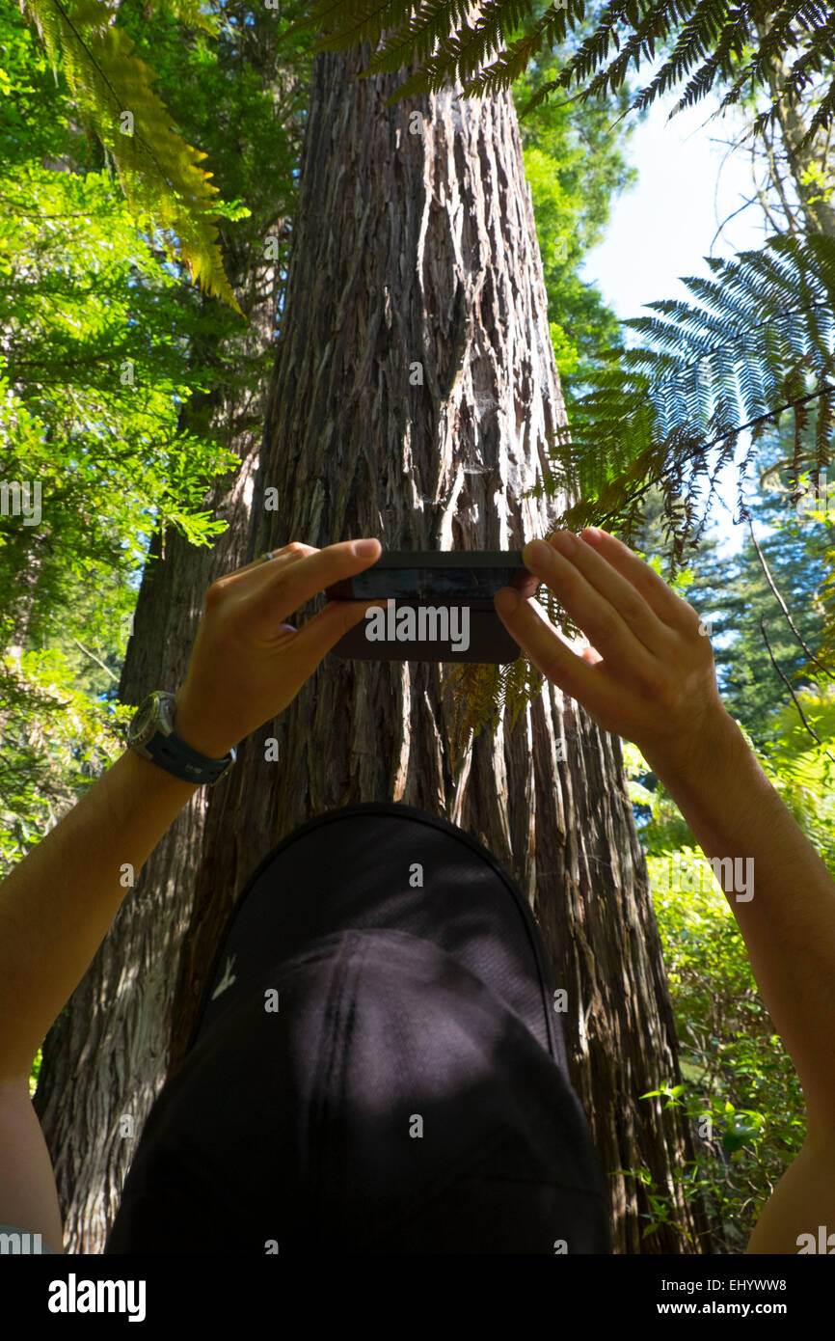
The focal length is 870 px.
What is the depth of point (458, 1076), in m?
0.417
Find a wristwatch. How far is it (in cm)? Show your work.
Position in the image: (169, 743)
Edge pixels: (136, 711), (215, 782)
Apparent span = √((215 − 136)² + (782 − 711)²) = 106 px
True span ≈ 6.4 cm
Depth = focal length × true span ÷ apparent span = 870 × 6.4 ÷ 106 = 52.5 cm
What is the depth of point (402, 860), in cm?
54.6
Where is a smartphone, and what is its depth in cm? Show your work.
Position in the image: (432, 606)
Edge pixels: (327, 598), (528, 582)
Apparent span = √((528 − 327)² + (598 − 582)²) = 202 px
True span ≈ 12.7 cm
Depth = focal length × true span ÷ apparent span = 870 × 12.7 ÷ 202 = 54.7 cm
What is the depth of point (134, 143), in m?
0.607
